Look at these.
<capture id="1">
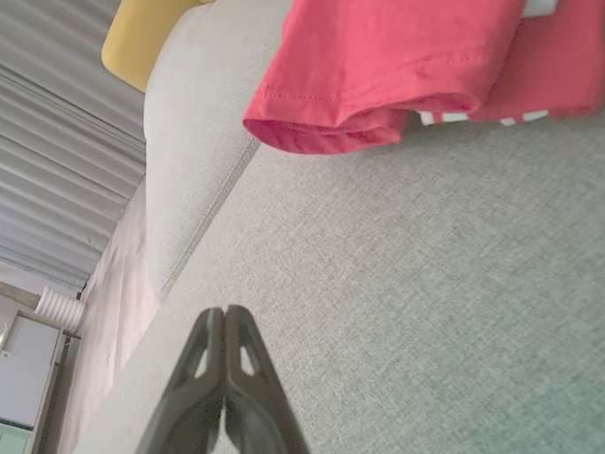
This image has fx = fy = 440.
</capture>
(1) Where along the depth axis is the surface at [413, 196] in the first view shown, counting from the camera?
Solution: 0.205 m
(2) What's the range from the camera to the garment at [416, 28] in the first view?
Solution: 0.182 m
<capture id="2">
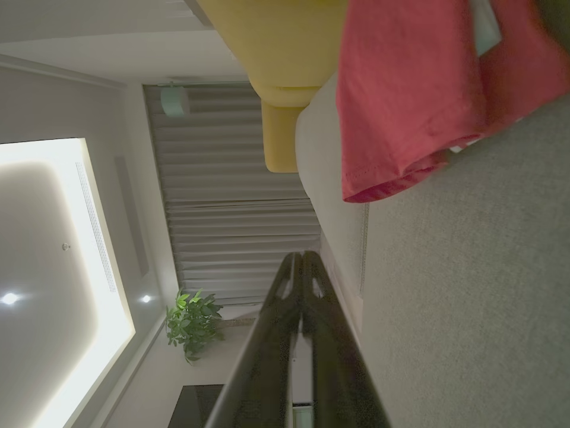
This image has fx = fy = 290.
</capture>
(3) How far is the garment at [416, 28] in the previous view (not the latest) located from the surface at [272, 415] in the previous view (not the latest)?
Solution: 0.160 m
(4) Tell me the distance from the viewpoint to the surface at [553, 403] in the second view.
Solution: 0.111 m
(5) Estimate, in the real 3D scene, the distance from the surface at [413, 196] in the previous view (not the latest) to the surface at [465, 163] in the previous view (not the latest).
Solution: 0.024 m
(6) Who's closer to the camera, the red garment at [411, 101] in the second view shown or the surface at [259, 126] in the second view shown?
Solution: The red garment at [411, 101] in the second view shown
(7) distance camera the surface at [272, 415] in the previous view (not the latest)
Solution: 0.068 m
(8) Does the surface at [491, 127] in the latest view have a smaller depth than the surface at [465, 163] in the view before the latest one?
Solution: Yes
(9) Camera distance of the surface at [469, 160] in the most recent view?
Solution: 0.170 m
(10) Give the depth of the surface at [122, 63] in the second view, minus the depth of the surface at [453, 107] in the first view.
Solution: 2.196 m
